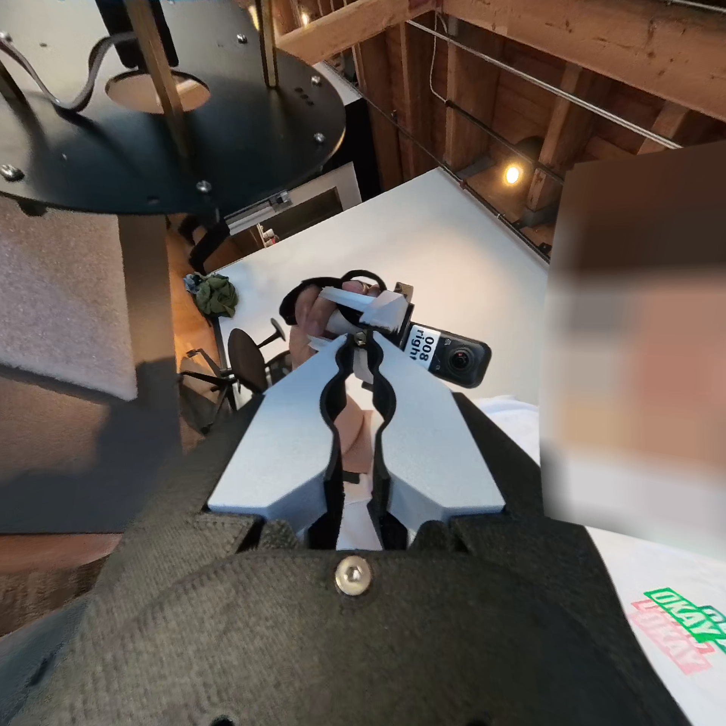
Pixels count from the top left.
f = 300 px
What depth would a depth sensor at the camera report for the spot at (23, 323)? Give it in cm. 10.8
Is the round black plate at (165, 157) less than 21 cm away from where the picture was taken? Yes.
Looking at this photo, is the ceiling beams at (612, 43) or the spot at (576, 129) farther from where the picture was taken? spot at (576, 129)
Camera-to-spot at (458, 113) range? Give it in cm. 290.2
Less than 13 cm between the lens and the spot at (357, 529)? No.
